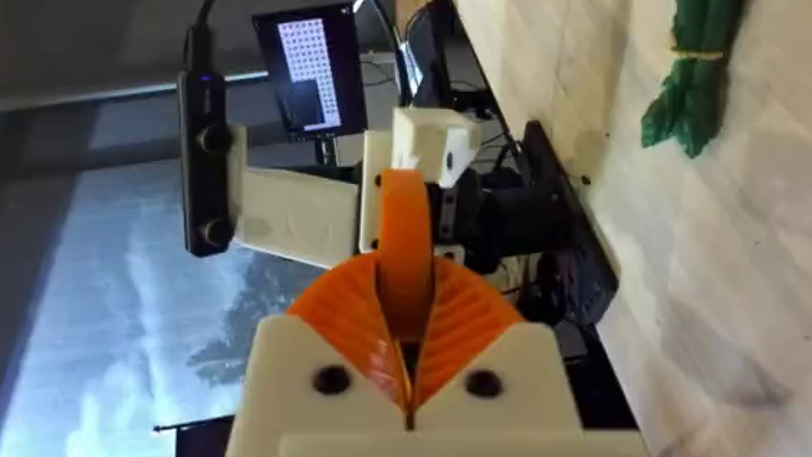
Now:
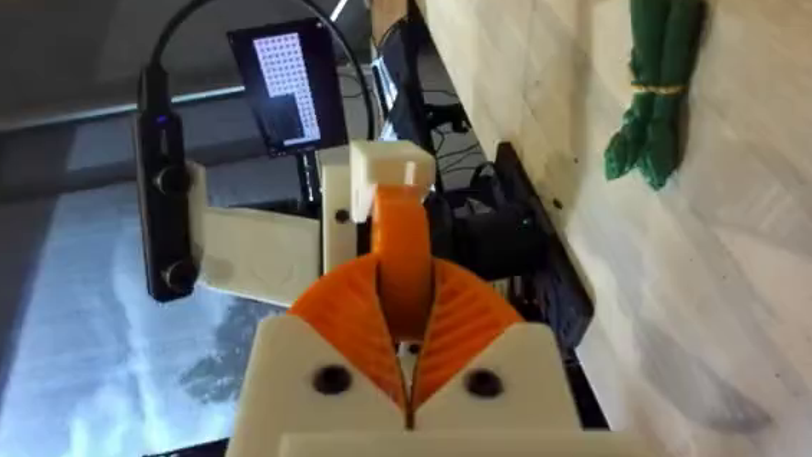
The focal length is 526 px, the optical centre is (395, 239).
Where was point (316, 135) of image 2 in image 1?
[336, 122]
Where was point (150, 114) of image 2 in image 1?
[195, 72]
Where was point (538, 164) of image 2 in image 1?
[567, 142]
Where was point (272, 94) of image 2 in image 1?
[294, 79]
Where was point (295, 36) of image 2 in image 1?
[319, 22]
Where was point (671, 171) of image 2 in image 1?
[708, 139]
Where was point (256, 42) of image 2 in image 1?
[281, 27]
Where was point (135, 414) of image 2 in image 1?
[146, 391]
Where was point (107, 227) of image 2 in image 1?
[125, 206]
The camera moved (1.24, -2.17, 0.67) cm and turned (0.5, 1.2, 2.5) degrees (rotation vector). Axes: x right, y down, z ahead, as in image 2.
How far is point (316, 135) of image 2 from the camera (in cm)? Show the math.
Same point in image 1: (336, 122)
Lens distortion: small
With the camera's turn undone = (336, 122) rotated by (-0.5, -1.2, -2.5) degrees = (320, 129)
Shift in y = 129 - 135 = -6 px, too small to triangulate
Depth by eye ~ 195.0 cm
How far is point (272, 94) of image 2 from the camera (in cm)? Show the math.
Same point in image 1: (294, 79)
Lens distortion: small
With the camera's turn undone = (294, 79) rotated by (-0.5, -1.2, -2.5) degrees = (276, 88)
Shift in y = 88 - 94 = -6 px, too small to triangulate
Depth by eye ~ 180.8 cm
